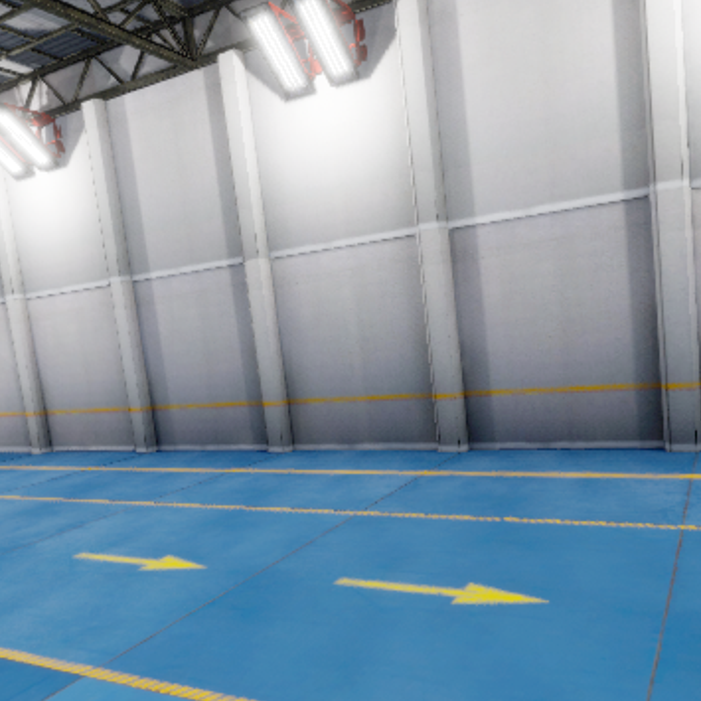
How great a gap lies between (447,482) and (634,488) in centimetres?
272

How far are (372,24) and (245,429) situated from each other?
8.37 m

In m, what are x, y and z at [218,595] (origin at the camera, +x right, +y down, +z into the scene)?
(-1.24, 2.37, 6.17)

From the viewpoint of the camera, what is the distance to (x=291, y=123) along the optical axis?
12.9m

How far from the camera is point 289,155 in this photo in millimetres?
12963

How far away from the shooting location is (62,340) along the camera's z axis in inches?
676

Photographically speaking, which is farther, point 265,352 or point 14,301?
point 14,301

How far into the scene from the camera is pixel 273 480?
10867 mm

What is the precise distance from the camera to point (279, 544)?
7.46 meters

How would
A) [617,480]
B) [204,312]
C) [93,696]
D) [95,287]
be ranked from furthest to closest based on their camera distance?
[95,287] → [204,312] → [617,480] → [93,696]

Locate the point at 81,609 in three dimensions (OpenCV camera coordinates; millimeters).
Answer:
(-2535, 2511, 6336)

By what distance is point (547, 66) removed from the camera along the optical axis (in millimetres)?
10132

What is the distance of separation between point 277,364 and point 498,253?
5165 mm

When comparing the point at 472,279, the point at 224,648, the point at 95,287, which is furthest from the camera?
the point at 95,287

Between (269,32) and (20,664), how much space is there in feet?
34.3

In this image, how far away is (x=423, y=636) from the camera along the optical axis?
15.4ft

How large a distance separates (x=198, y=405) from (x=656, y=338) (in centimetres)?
994

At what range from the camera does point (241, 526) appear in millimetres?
8402

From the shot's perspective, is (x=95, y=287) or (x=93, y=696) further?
(x=95, y=287)

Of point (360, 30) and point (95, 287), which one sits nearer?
point (360, 30)

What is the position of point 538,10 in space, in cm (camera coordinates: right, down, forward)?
(304, -539, 1016)

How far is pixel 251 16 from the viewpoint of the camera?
461 inches

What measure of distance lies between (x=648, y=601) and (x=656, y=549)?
1125mm
